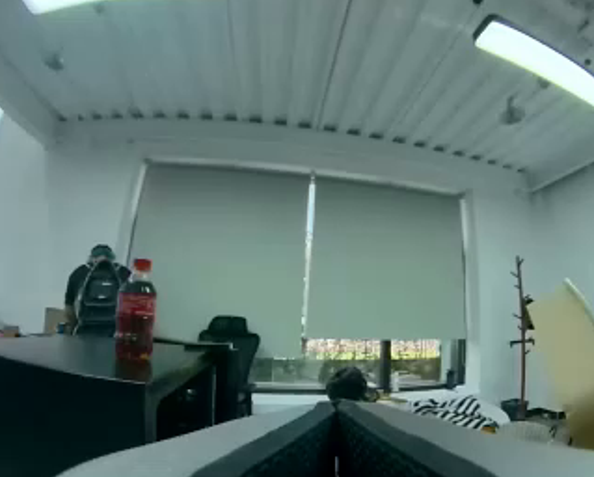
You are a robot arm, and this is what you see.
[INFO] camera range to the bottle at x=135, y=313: 37.0 cm
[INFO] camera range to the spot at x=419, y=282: 260.3 cm
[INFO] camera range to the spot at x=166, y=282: 245.7 cm
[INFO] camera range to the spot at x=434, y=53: 162.0 cm
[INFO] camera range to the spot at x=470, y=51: 152.6 cm
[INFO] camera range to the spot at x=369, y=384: 238.3 cm
